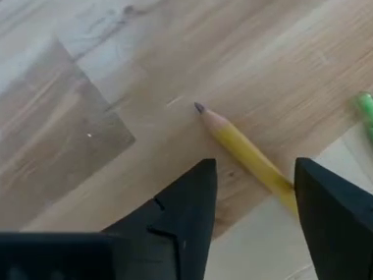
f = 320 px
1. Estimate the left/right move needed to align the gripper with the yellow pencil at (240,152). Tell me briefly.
For the yellow pencil at (240,152): 0.6 centimetres left.
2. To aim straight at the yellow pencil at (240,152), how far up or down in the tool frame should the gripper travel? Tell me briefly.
Roughly 1.2 centimetres up.
